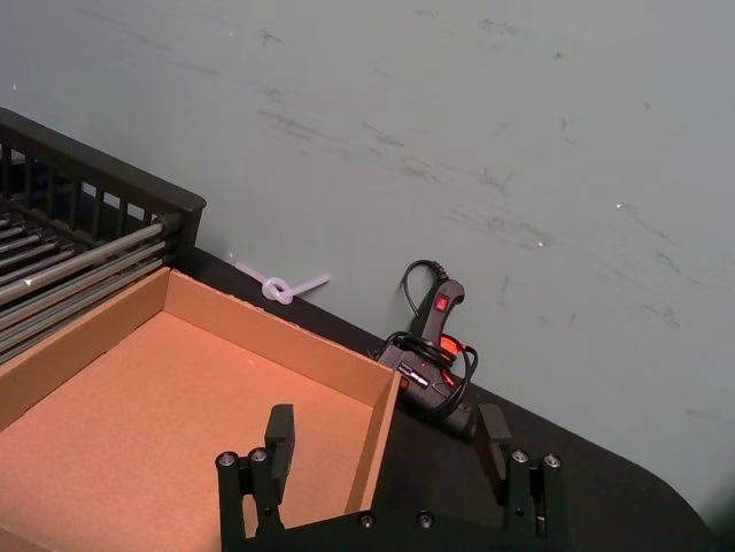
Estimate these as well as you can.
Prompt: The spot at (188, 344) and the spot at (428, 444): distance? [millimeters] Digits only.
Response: 196

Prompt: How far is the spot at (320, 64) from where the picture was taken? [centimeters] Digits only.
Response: 36.8

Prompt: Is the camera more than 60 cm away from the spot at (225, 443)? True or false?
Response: false

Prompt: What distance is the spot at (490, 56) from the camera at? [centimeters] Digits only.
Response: 33.3

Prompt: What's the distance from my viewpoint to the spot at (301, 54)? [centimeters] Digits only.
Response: 37.0

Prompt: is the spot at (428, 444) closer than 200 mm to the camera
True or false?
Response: false

